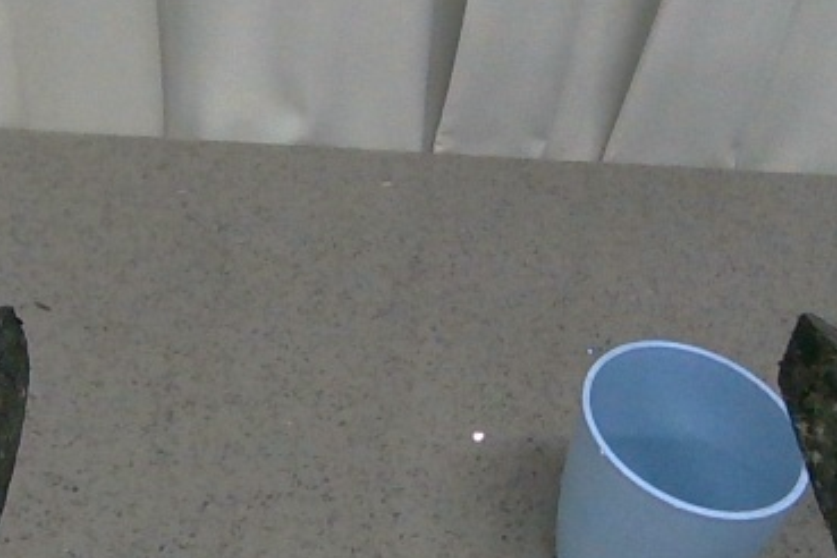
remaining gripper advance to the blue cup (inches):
7.3
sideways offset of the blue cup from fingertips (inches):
right: 5.7
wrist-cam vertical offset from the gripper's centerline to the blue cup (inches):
down: 9.0
